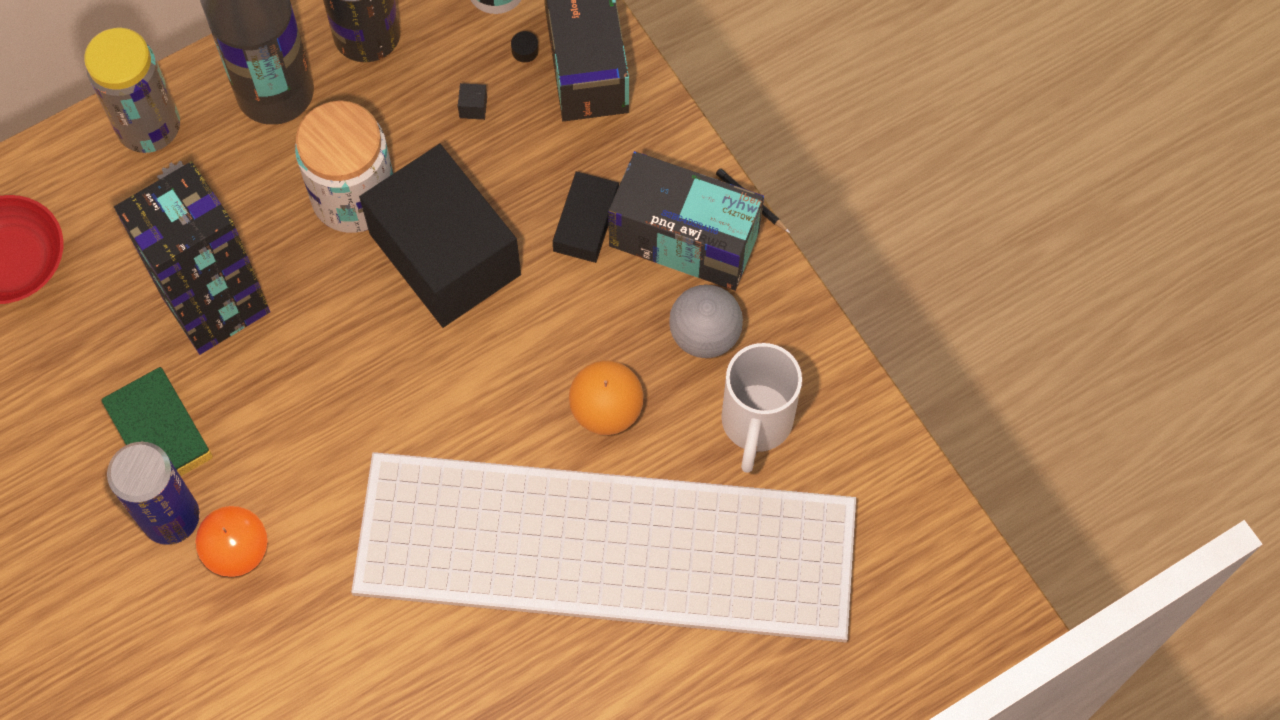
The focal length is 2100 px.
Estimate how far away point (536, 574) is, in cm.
183.8
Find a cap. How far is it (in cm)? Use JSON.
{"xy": [524, 46], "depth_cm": 202.8}
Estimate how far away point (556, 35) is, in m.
1.969
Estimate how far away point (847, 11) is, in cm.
278.2
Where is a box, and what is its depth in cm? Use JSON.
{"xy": [441, 235], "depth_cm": 188.0}
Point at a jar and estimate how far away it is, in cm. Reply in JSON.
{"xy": [132, 90], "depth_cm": 189.1}
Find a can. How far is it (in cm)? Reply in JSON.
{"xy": [153, 493], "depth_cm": 174.0}
